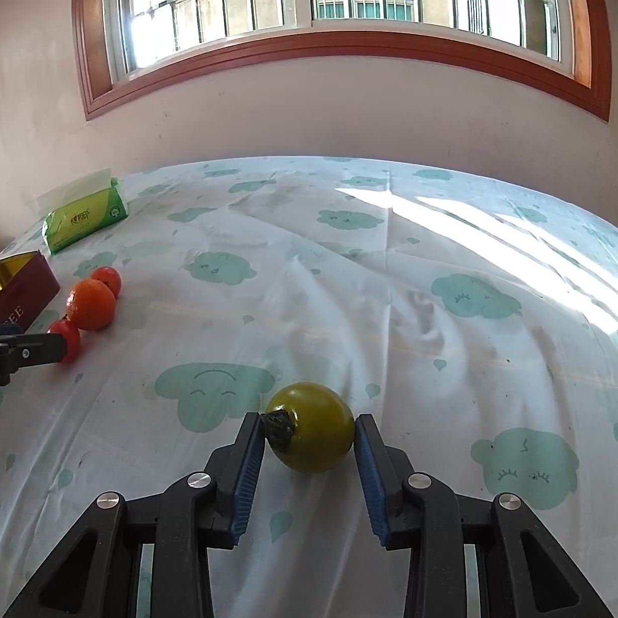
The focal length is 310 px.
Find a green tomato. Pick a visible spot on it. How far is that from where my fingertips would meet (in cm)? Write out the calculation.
Where the fingertips would meet: at (309, 427), depth ≈ 12.9 cm
Green tomato: at (306, 421), depth ≈ 10.7 cm
Forward = object depth - fingertip depth = 10.7 - 12.9 = -2.2 cm
Right of the fingertips ≈ -0.1 cm
Down from the fingertips ≈ -0.8 cm
Total distance = √(forward² + right² + down²) = √((-2.2)² + (-0.1)² + (-0.8)²) = 2.3 cm
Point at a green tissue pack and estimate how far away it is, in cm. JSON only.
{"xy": [74, 210], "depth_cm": 31.1}
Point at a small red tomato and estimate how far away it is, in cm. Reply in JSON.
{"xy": [63, 326], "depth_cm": 17.0}
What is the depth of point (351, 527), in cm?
10.7
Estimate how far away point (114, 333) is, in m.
0.196
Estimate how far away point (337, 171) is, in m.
0.409
